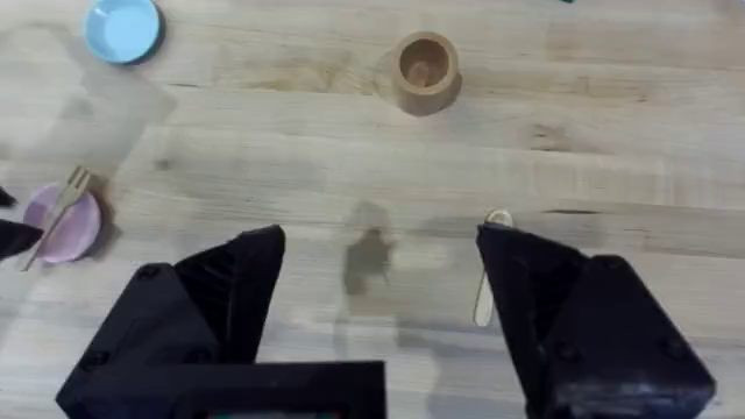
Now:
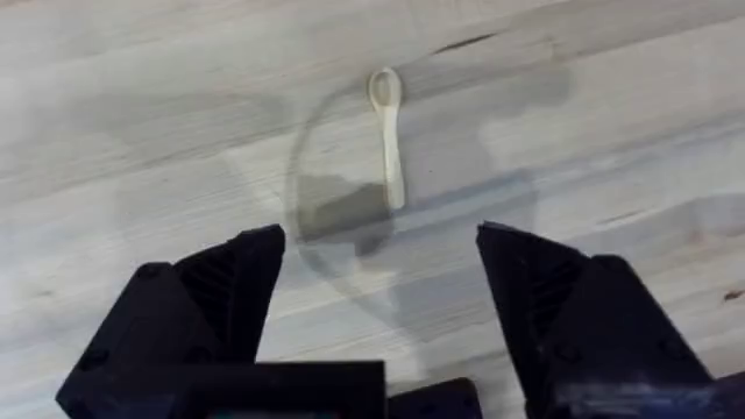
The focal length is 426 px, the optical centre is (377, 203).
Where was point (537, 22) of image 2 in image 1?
[635, 214]
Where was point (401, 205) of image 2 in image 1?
[484, 324]
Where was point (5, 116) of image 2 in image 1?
[215, 157]
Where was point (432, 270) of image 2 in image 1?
[494, 392]
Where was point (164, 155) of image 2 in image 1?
[312, 221]
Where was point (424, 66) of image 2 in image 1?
[534, 219]
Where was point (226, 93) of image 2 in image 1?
[376, 191]
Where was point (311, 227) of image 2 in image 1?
[403, 317]
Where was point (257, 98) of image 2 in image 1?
[398, 202]
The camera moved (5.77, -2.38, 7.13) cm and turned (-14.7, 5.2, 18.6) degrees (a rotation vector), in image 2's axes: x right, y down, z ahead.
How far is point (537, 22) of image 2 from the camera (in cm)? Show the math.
Match in image 1: (635, 214)
Lens distortion: small
With the camera's turn undone = (635, 214) rotated by (14.7, -5.2, -18.6) degrees = (569, 29)
Shift in x = 569 - 537 = 32 px
Pixels from centre = 569 - 377 = 192 px
Depth = (focal length * move right - pixels from centre * move ahead) / shift = (426 * 5.77 - 192 * 7.13) / 32 = (2458.02 - 1368.96) / 32 = 1089.06 / 32 = 34.0 cm
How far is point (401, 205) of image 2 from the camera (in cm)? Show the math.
Match in image 1: (484, 324)
Lens distortion: small
With the camera's turn undone = (484, 324) rotated by (14.7, -5.2, -18.6) degrees = (456, 180)
Shift in x = 456 - 401 = 55 px
Pixels from centre = 456 - 377 = 79 px
Depth = (focal length * move right - pixels from centre * move ahead) / shift = (426 * 5.77 - 79 * 7.13) / 55 = (2458.02 - 563.27) / 55 = 1894.75 / 55 = 34.5 cm
